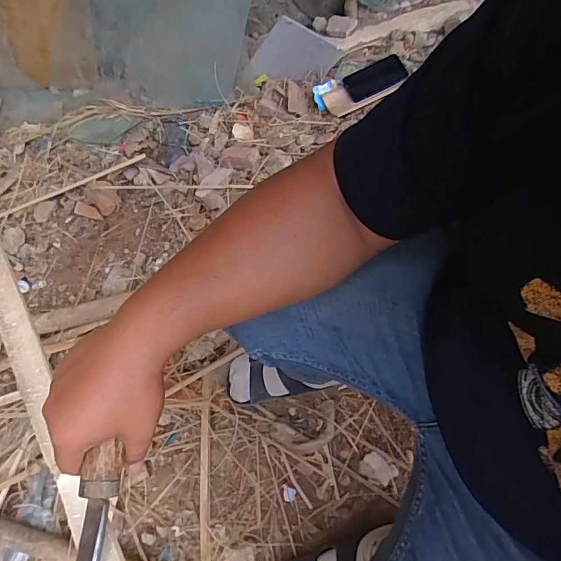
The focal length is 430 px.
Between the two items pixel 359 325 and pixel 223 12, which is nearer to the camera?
pixel 359 325

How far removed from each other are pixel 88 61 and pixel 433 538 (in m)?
1.13

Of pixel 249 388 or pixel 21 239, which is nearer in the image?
pixel 249 388

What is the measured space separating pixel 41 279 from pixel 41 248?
0.08 meters

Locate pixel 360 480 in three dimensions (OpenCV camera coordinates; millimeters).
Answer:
(136, 339, 744)

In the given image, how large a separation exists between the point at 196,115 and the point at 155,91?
16.0 centimetres

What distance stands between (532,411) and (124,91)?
1.17 meters

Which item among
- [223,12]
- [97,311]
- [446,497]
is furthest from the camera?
[223,12]

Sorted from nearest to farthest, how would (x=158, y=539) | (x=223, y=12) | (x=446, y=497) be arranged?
1. (x=446, y=497)
2. (x=158, y=539)
3. (x=223, y=12)

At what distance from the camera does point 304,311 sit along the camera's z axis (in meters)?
0.43

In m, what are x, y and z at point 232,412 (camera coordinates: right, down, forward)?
(-0.088, 0.243, 0.801)

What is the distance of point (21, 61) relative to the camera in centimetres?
102.7

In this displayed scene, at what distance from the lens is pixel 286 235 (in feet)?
1.12

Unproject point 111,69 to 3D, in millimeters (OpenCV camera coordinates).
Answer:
(-413, -516, 1046)

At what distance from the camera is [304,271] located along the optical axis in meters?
0.35

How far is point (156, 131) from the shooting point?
1.08 m

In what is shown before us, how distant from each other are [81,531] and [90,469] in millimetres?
56

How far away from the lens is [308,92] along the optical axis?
1.06m

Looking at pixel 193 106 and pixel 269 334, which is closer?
pixel 269 334

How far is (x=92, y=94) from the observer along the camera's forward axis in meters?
1.10

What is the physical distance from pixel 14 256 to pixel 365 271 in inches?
34.96

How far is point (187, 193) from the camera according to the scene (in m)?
0.99

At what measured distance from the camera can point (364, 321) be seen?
435 mm
